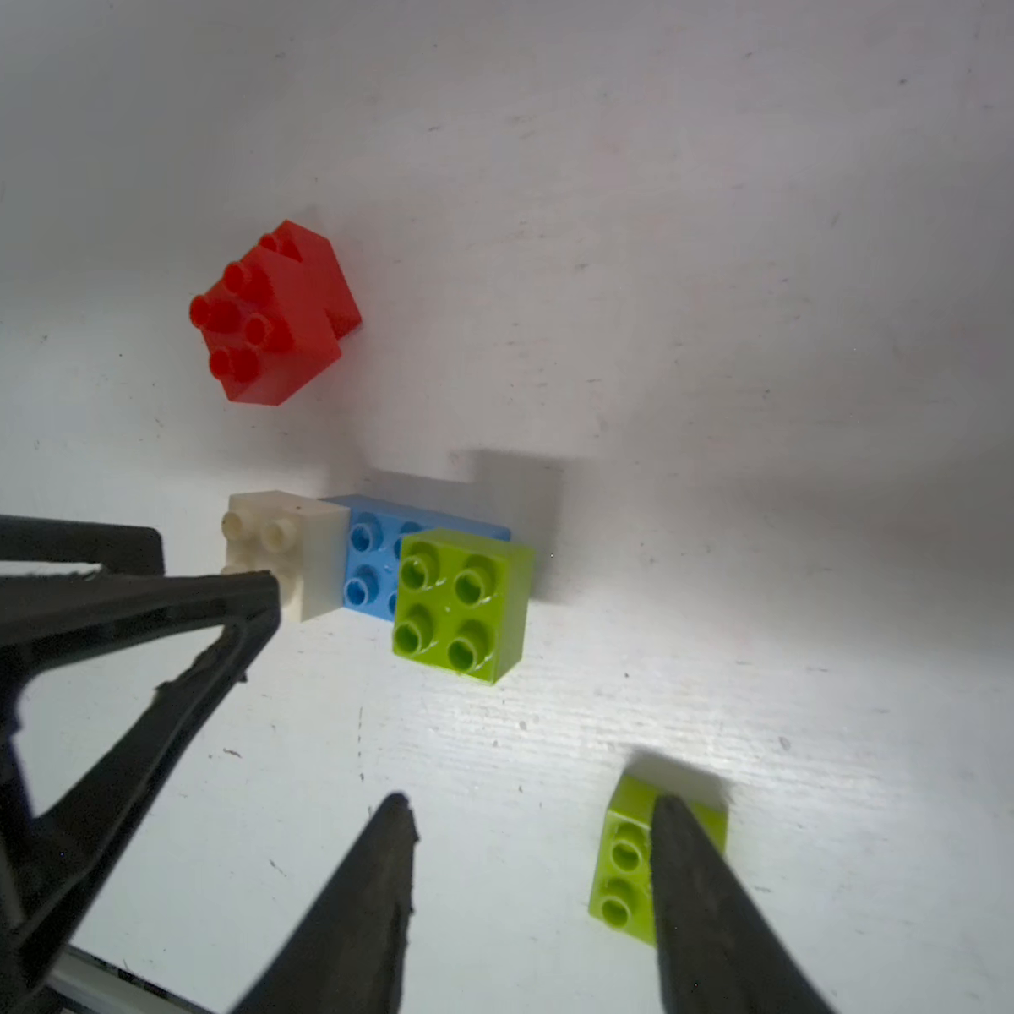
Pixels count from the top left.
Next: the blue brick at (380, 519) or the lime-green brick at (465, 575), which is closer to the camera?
the lime-green brick
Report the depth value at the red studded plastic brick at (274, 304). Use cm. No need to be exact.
16cm
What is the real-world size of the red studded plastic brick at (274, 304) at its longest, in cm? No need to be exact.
5cm
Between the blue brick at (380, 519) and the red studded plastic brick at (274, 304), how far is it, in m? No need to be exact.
0.06m
